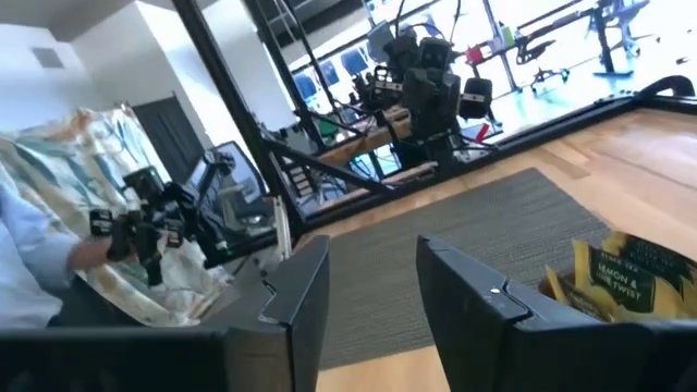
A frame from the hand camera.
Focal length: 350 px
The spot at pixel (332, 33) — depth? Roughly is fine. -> 443 centimetres
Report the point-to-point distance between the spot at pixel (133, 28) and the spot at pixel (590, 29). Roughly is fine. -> 476 centimetres
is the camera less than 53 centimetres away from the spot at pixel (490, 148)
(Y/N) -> N
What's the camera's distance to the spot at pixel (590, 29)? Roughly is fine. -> 395 centimetres
